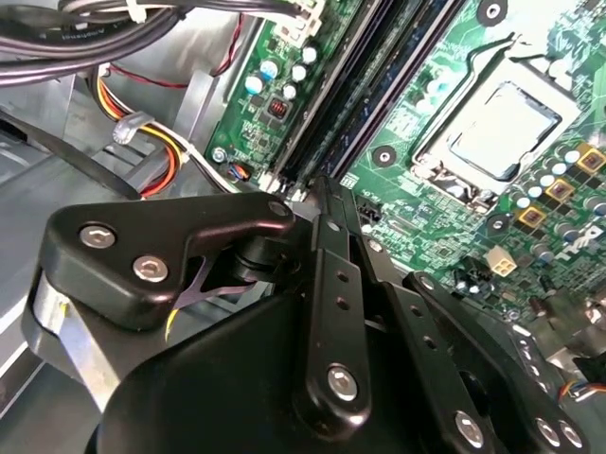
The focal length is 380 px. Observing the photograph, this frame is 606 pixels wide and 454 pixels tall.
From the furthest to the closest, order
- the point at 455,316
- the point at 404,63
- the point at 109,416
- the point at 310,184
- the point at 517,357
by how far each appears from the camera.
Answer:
the point at 517,357 → the point at 310,184 → the point at 404,63 → the point at 455,316 → the point at 109,416

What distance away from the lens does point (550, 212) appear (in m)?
0.20

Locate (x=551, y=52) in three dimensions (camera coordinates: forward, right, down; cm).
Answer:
(15.7, 10.6, -7.3)

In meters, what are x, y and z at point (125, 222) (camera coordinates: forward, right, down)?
(0.081, -0.038, 0.000)

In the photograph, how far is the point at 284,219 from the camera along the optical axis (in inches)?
4.52

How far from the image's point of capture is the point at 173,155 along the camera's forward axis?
176mm

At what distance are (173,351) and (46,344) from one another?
37 millimetres

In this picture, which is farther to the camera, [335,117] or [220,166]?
[220,166]

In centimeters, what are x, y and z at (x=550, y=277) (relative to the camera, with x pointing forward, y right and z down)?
(22.0, 14.7, 3.2)

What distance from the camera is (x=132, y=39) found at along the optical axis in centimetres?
12.3

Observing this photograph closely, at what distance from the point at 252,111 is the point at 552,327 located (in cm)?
21.3

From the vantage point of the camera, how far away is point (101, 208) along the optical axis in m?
0.08

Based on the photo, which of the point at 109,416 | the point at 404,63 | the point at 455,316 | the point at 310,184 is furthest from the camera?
the point at 310,184

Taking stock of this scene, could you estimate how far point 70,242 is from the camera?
0.228 feet

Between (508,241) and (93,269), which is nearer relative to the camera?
(93,269)

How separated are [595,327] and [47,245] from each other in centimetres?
25.3

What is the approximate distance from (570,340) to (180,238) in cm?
22.3

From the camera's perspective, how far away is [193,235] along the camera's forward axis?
3.50 inches

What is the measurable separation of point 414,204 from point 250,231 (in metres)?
0.12

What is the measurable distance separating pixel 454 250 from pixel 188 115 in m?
0.16

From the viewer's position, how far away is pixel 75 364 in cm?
7.2

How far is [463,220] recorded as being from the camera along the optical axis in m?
0.20

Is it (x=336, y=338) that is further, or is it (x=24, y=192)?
(x=24, y=192)
